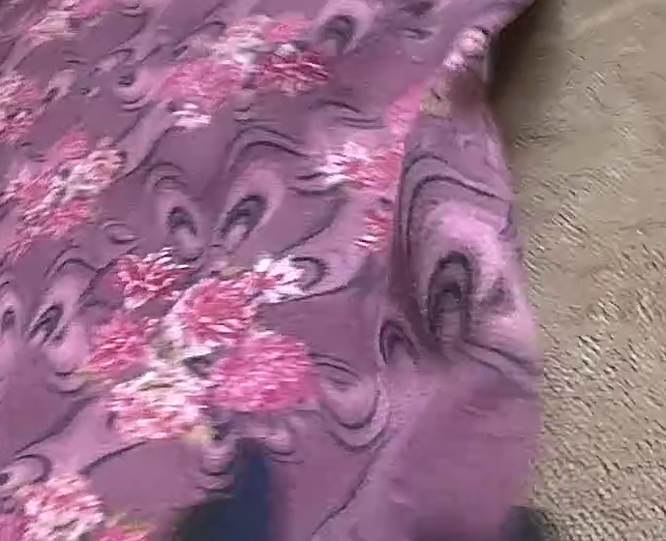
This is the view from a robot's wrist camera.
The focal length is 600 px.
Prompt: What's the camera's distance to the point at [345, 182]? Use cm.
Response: 15.8

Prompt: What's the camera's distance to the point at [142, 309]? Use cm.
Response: 15.9

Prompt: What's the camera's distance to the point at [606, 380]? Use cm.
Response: 11.5

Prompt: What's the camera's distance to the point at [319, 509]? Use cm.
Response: 11.0

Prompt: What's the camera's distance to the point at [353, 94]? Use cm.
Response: 17.4

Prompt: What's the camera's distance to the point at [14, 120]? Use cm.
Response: 24.2

